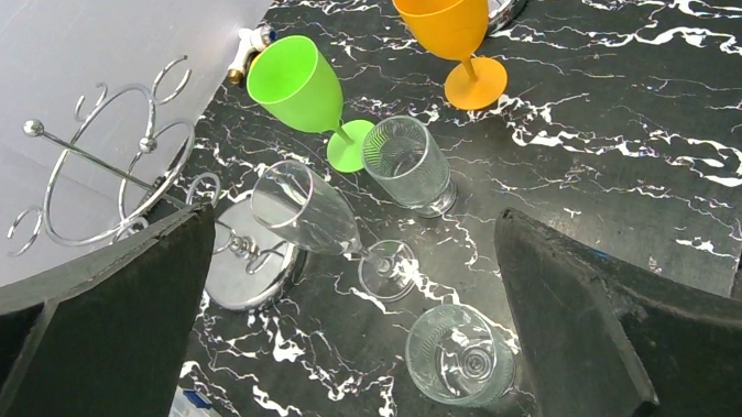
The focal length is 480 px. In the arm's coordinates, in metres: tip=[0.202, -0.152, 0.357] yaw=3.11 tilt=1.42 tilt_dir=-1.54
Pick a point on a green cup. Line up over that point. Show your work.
Green cup: pixel (315, 103)
Going straight down, the gripper lands at: (491, 338)
Gap right in the picture ≈ -0.138 m
Gap up in the picture ≈ 0.228 m
Picture right, in the arm's axes = (cos(yaw), sin(yaw)) = (cos(3.11), sin(3.11)) = (-1.000, 0.032)
Picture up, in the arm's axes = (-sin(yaw), cos(yaw)) = (-0.032, -1.000)
Move = gap right × picture right + gap up × picture up = -0.138 × (-1.000, 0.032) + 0.228 × (-0.032, -1.000) = (0.131, -0.232) m
Target = tip + move = (0.202, -0.152) + (0.131, -0.232) = (0.333, -0.384) m
Length of the move = √(0.131² + (-0.232)²) = 0.266 m
Lined up before the move (within 0.02 m)? 0.266 ≥ 0.02, so no
